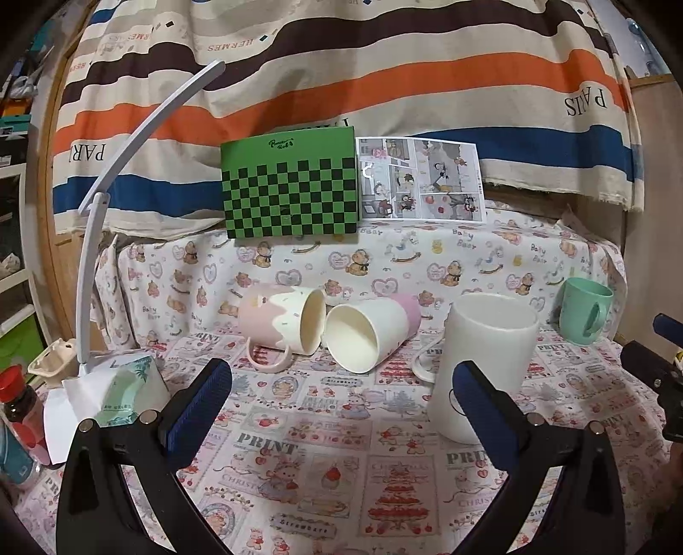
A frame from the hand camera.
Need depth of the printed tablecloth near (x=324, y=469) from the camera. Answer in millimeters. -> about 164 millimetres
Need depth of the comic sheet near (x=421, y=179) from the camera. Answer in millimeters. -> about 403 millimetres
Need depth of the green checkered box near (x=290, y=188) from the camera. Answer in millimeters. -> about 298 millimetres
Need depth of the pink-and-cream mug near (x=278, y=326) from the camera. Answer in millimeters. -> about 286 millimetres
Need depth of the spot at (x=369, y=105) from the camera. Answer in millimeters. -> about 386 millimetres
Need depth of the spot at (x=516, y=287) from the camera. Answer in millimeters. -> about 337 millimetres
